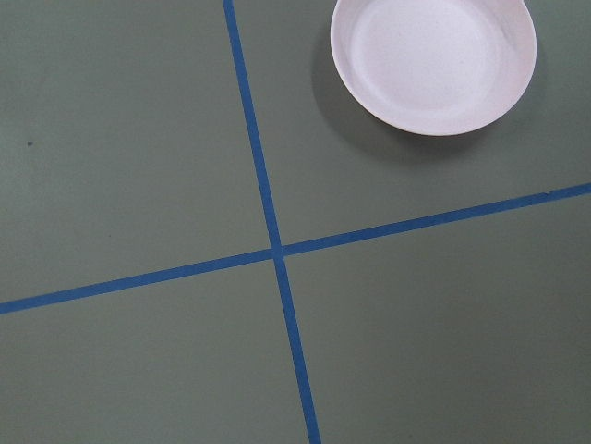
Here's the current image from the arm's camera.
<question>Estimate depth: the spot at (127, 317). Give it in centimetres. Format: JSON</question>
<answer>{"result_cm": 39.9}</answer>
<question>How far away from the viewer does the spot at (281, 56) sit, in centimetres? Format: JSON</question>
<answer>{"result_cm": 43.9}</answer>
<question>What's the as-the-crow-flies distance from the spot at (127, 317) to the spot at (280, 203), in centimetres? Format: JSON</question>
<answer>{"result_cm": 17.8}</answer>
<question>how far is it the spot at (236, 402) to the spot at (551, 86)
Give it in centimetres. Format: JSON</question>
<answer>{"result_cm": 43.9}</answer>
